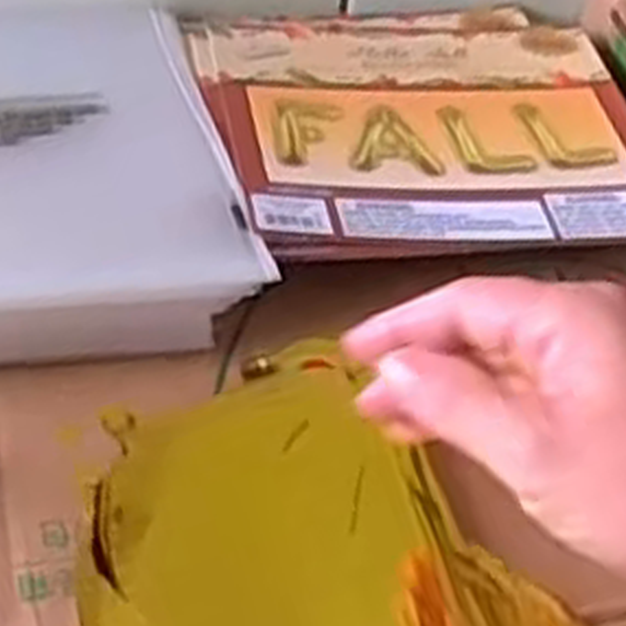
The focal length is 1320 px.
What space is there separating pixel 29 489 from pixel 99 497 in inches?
1.11

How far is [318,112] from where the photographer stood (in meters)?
0.608

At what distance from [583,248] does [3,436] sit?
0.851ft

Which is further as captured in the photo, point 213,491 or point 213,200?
point 213,200

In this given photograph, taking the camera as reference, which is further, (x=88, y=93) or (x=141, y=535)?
(x=88, y=93)

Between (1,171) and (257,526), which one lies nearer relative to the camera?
(257,526)

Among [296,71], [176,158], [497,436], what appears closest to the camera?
[497,436]

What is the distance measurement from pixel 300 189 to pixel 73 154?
9.9 cm

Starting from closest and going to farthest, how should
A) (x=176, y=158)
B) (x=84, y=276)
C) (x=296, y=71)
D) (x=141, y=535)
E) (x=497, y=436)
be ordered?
(x=497, y=436)
(x=141, y=535)
(x=84, y=276)
(x=176, y=158)
(x=296, y=71)

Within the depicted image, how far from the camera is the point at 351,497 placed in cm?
47.2

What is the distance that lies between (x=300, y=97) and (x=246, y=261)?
0.124 m

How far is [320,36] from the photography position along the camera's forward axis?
0.661 m

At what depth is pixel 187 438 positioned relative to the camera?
0.480 m

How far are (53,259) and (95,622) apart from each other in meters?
0.146

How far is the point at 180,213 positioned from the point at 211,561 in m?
0.152

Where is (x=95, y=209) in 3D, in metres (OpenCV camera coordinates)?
(-0.088, -0.042, 0.528)

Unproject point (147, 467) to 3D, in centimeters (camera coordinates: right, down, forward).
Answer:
(-5.9, 5.5, 46.8)

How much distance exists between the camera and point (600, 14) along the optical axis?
0.698 m

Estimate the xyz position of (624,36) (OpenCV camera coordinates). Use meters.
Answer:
(0.159, -0.141, 0.679)

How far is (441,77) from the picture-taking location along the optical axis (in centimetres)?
64.8

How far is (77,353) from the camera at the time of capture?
508 millimetres

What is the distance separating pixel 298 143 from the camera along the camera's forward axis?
0.588 meters

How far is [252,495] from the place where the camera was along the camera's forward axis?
0.468 meters
